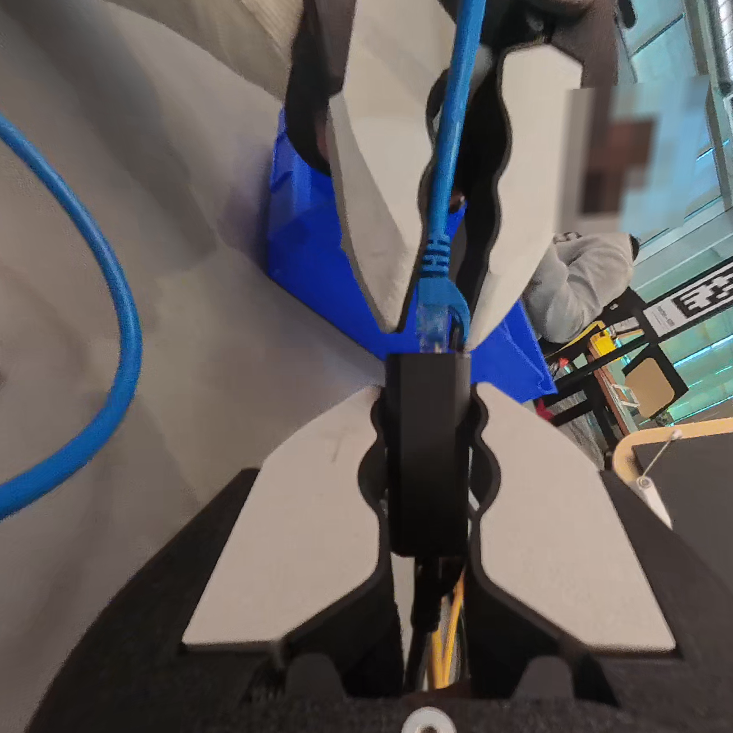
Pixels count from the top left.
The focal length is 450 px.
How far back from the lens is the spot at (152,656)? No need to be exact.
That's 0.06 m.
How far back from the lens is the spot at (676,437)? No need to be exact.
That's 0.42 m.
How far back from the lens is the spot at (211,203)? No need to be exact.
That's 0.34 m.
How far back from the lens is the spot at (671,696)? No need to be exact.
That's 0.05 m.
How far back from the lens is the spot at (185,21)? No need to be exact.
That's 0.26 m.
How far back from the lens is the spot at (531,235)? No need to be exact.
That's 0.12 m.
